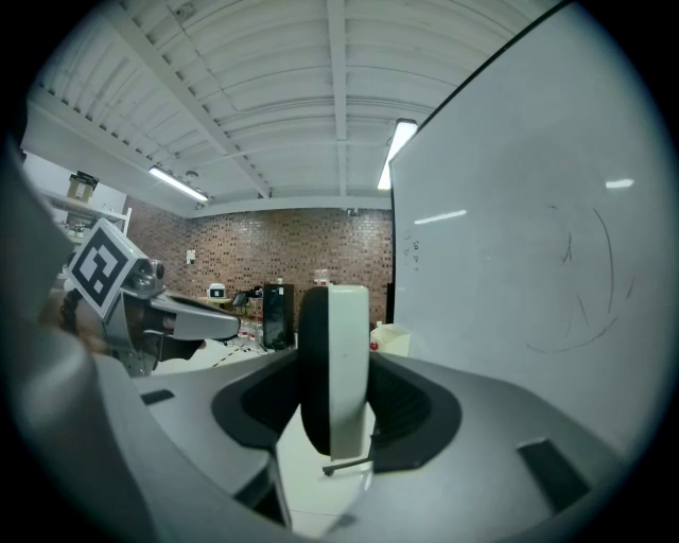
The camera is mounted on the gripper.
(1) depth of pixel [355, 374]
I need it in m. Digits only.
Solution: 0.085
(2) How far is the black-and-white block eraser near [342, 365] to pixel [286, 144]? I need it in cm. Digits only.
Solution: 221.7
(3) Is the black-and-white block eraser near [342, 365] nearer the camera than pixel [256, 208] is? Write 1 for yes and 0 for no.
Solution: 1
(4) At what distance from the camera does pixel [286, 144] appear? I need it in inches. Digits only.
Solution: 61.6
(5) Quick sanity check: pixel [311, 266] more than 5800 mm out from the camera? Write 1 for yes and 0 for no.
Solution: 0
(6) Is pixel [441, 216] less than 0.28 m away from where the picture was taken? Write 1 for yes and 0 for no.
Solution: 0
